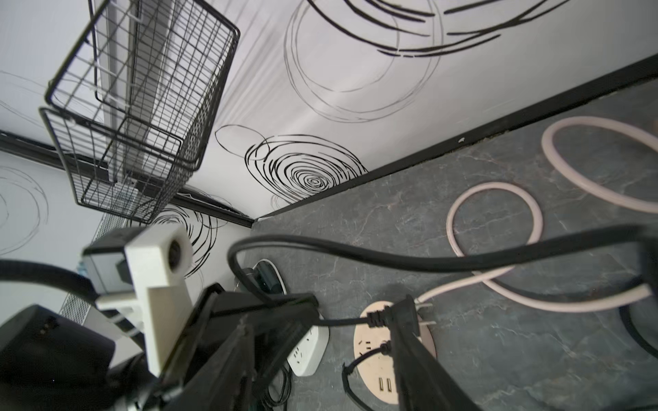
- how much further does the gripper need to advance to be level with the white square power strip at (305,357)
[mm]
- Around 187 millimetres forward.
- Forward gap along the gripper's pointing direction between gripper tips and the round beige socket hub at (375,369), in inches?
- Approx. 4.7 inches.
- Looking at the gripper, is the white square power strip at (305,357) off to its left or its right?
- Easy: left.
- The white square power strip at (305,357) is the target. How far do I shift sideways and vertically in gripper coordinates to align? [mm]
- Shift 32 millimetres to the left and 318 millimetres down.
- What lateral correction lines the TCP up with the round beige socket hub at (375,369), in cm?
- Probably 6.9 centimetres to the right.
